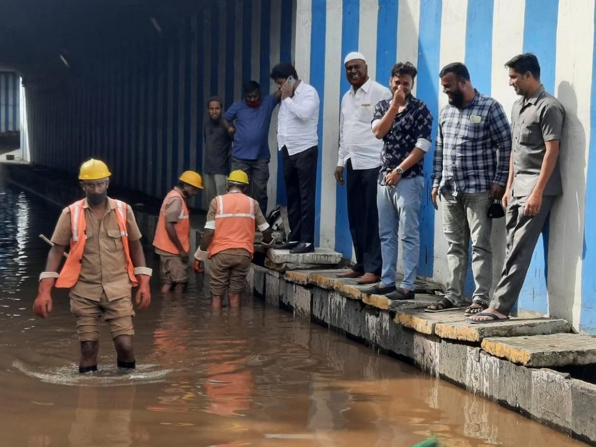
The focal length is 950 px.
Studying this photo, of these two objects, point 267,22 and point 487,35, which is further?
point 267,22

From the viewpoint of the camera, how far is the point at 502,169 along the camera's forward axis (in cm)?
742

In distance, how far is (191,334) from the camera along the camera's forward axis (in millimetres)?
8766

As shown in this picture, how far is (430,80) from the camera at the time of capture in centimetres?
912

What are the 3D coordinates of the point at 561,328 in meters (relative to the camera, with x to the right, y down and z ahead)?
(1.92, 0.77, 6.94)

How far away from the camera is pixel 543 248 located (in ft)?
24.1

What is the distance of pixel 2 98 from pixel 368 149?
47.8 m

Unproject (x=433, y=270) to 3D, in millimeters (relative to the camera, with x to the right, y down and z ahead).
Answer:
(1285, 446, 9008)

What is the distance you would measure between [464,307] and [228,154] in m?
6.24

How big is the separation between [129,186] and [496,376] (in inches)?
675

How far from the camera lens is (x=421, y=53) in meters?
9.23

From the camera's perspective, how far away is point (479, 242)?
7.56 metres

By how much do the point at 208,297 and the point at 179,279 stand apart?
1.58 ft

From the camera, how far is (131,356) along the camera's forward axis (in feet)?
23.4

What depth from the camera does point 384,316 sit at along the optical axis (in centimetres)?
816

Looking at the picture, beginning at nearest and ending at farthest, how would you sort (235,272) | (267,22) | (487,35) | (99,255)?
(99,255)
(487,35)
(235,272)
(267,22)

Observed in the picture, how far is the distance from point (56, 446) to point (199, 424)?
90cm

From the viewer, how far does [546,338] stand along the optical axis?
6.65 meters

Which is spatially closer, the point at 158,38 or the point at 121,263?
the point at 121,263

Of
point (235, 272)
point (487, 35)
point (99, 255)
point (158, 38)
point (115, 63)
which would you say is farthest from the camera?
point (115, 63)

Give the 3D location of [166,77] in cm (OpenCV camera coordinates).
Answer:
(-269, -300, 1957)

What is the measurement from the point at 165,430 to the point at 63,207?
18390 millimetres

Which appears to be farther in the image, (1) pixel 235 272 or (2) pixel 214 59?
(2) pixel 214 59
